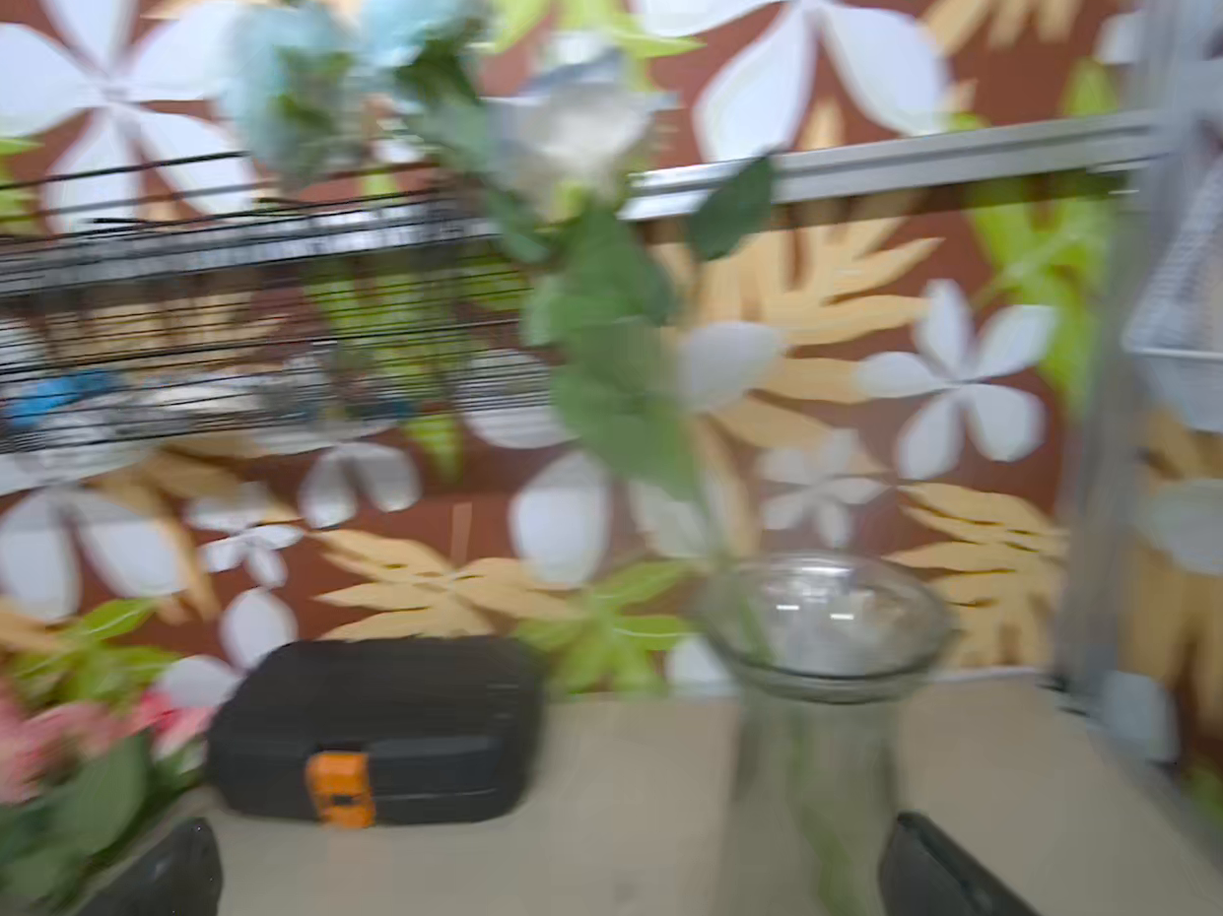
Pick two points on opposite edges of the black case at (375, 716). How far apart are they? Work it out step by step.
True size ≈ 13.8 cm
Edges: (374, 640), (377, 820)
Size in the image = √((377 - 374)² + (820 - 640)²) = 180 px
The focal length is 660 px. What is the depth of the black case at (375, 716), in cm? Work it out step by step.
Distance = focal length · true size / size in the image = 660 · 13.8 / 180 = 50.6 cm
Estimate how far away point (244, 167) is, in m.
0.50
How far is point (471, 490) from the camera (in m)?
0.58
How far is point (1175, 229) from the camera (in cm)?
45.2
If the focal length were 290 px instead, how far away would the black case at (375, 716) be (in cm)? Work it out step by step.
Distance = focal length · true size / size in the image = 290 · 13.8 / 180 = 22.2 cm
